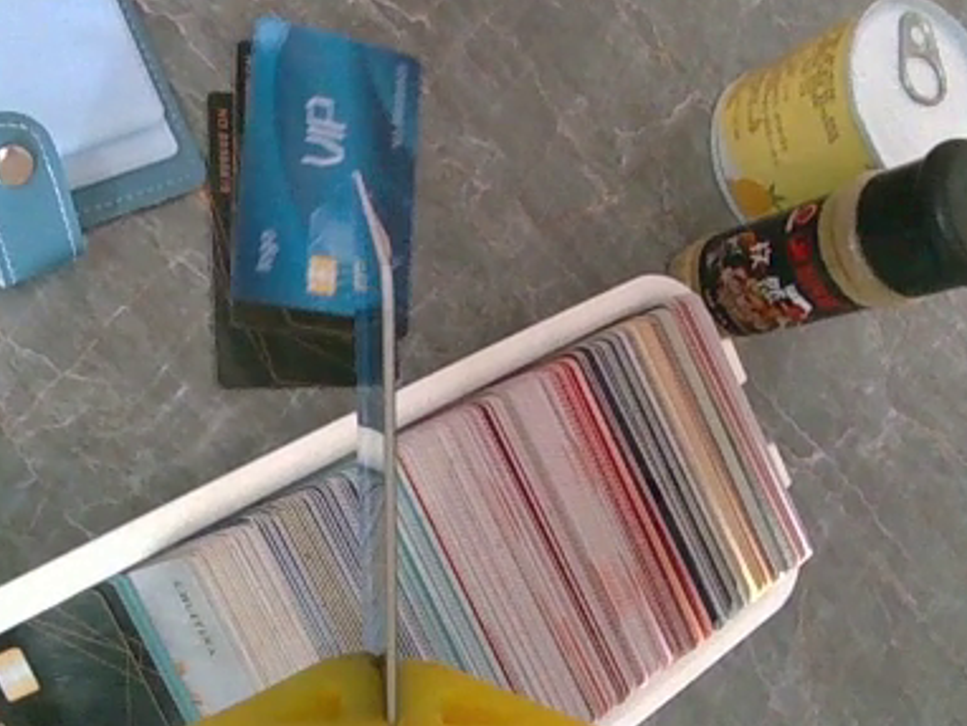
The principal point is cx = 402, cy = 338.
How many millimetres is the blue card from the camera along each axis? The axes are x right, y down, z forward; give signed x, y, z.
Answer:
(-21, -72, 297)
